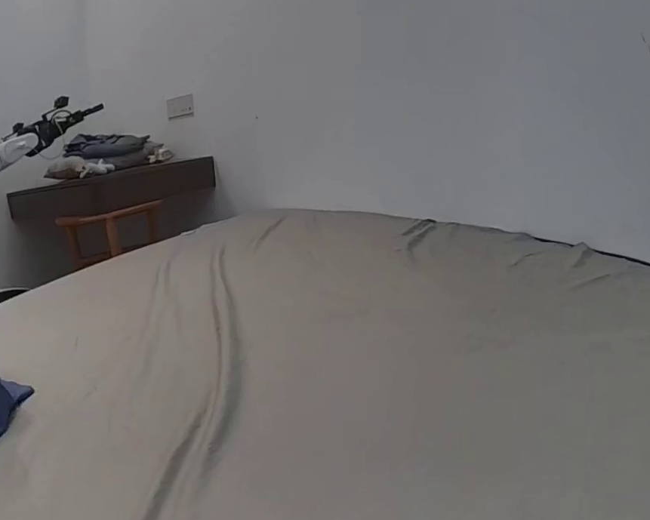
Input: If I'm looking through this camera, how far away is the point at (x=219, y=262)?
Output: ~39.7 in
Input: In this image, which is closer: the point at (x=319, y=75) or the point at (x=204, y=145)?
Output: the point at (x=319, y=75)
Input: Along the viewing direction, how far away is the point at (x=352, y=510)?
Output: ~12.2 in
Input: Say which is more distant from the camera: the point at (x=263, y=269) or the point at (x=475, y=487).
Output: the point at (x=263, y=269)
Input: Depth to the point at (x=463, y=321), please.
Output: ~26.4 in
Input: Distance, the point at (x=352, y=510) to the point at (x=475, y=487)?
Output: ~4.5 in
